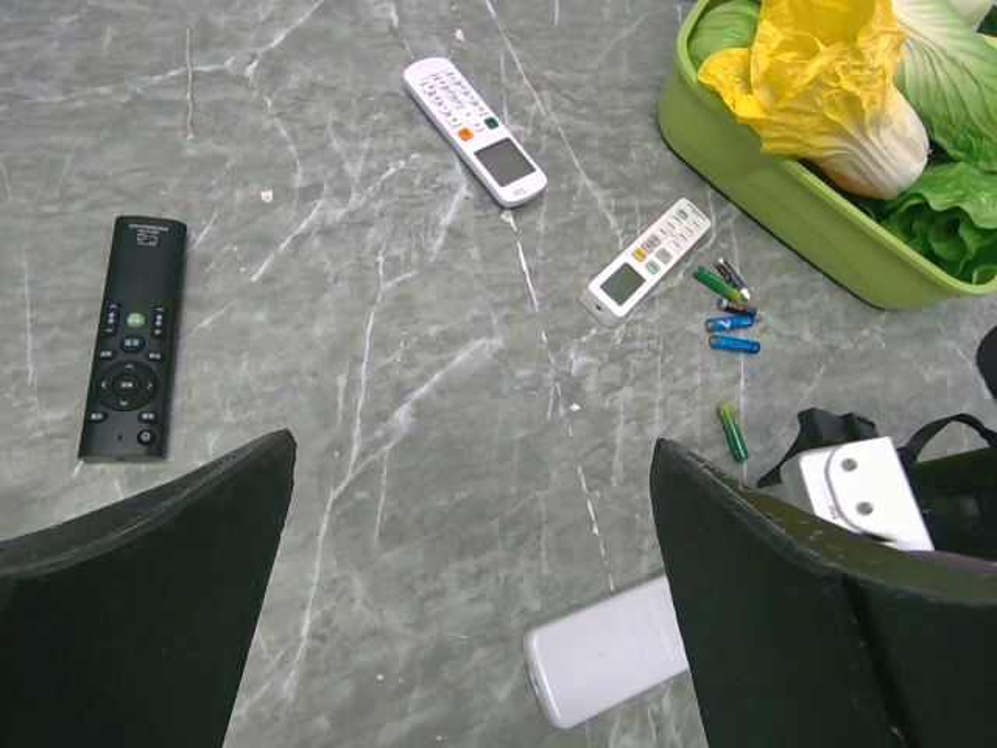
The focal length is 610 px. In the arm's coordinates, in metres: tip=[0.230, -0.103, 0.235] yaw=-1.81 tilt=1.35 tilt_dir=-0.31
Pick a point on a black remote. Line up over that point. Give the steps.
Black remote: pixel (126, 416)
Going straight down, the gripper lands at: (359, 574)
Error right in the picture ≈ -0.135 m
Error up in the picture ≈ 0.071 m
Picture right, in the arm's axes = (cos(yaw), sin(yaw)) = (cos(-1.81), sin(-1.81)) = (-0.237, -0.972)
Picture up, in the arm's axes = (-sin(yaw), cos(yaw)) = (0.972, -0.237)
Move = error right × picture right + error up × picture up = -0.135 × (-0.237, -0.972) + 0.071 × (0.972, -0.237) = (0.101, 0.114) m
Target = tip + move = (0.230, -0.103) + (0.101, 0.114) = (0.331, 0.011) m
Distance to move = √(0.101² + 0.114²) = 0.152 m
Lined up already (within 0.02 m)? 0.152 ≥ 0.02, so no
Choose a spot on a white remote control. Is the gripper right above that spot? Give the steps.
White remote control: pixel (631, 276)
Going straight down, the gripper lands at: (359, 574)
Error right in the picture ≈ 0.176 m
Error up in the picture ≈ 0.225 m
Picture right, in the arm's axes = (cos(yaw), sin(yaw)) = (cos(-1.81), sin(-1.81)) = (-0.237, -0.972)
Picture up, in the arm's axes = (-sin(yaw), cos(yaw)) = (0.972, -0.237)
Move = error right × picture right + error up × picture up = 0.176 × (-0.237, -0.972) + 0.225 × (0.972, -0.237) = (0.177, -0.224) m
Target = tip + move = (0.230, -0.103) + (0.177, -0.224) = (0.407, -0.327) m
Distance to move = √(0.177² + (-0.224)²) = 0.285 m
Lined up (within 0.02 m)? 0.285 ≥ 0.02, so no
